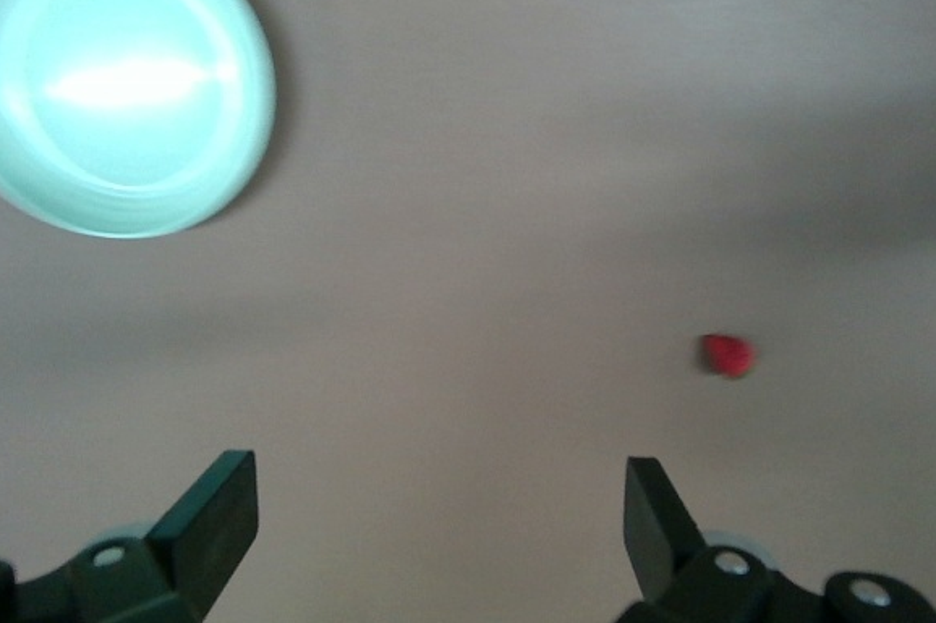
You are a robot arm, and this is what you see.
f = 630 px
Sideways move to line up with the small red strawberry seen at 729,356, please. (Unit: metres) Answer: That's 0.198 metres to the right.
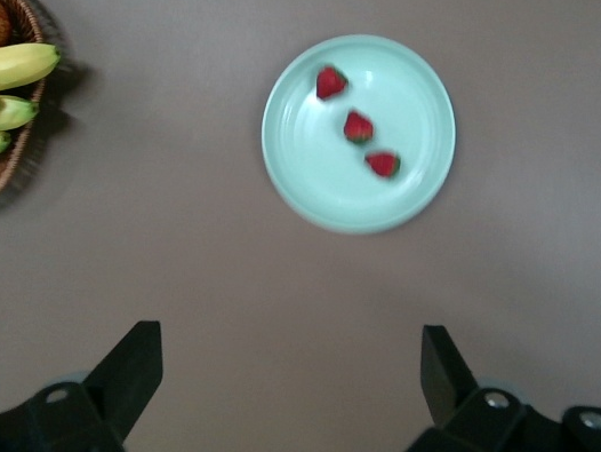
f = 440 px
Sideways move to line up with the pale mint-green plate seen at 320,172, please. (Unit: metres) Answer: That's 0.010 metres to the right.
